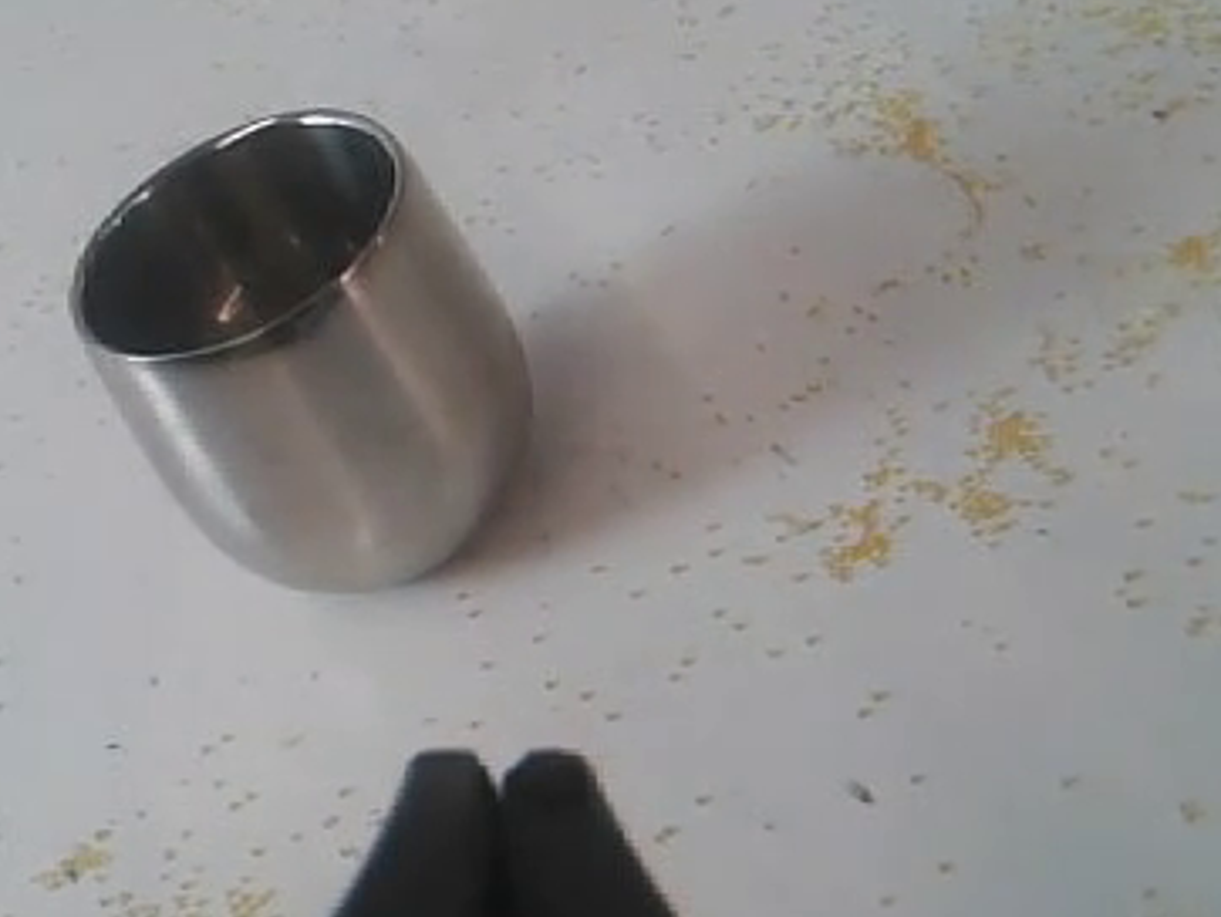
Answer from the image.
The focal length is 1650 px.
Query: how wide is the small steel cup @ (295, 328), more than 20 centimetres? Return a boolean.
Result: false
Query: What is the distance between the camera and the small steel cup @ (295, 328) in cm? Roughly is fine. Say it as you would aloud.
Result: twenty-eight centimetres
